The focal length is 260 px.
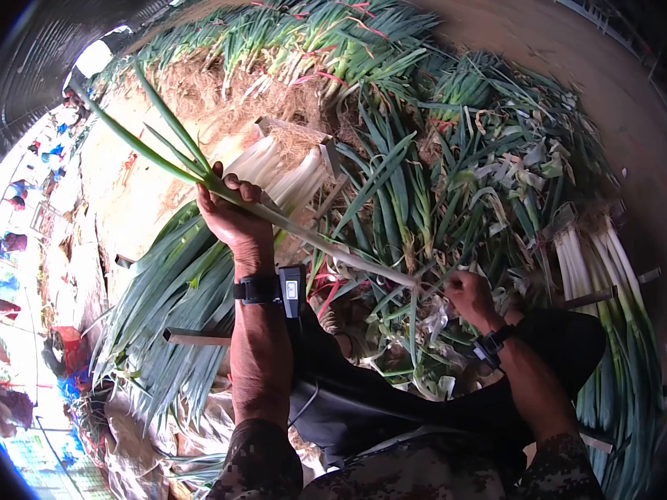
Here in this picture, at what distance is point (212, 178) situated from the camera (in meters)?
0.330

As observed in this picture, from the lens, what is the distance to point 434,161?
2.884ft

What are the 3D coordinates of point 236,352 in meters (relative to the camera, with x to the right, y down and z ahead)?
(-0.131, 0.138, 0.308)

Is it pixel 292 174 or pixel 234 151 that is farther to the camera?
pixel 234 151

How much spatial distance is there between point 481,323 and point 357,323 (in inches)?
19.89

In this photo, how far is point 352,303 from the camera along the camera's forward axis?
33.28 inches

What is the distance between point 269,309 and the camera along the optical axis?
326mm

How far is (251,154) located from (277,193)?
0.654 feet

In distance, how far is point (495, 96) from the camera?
929mm

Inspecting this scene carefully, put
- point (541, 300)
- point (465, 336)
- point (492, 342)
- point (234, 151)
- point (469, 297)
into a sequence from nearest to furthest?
point (492, 342) < point (469, 297) < point (541, 300) < point (465, 336) < point (234, 151)

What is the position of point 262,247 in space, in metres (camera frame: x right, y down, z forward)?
(-0.095, -0.003, 0.337)

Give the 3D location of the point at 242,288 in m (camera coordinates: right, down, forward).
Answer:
(-0.120, 0.051, 0.320)

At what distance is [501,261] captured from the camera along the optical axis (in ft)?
2.383

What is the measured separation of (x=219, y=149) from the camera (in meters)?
1.259

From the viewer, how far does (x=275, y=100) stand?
112.4 cm

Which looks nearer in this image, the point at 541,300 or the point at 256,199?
the point at 256,199

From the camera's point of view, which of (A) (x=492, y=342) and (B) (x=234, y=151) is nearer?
(A) (x=492, y=342)

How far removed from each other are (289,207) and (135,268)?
1.541ft

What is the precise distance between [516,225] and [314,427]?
2.796ft

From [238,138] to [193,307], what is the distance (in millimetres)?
1044

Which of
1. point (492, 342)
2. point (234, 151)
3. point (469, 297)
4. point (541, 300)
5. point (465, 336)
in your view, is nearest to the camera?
point (492, 342)

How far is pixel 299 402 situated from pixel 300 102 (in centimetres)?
115.4

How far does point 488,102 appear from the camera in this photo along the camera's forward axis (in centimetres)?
88.8
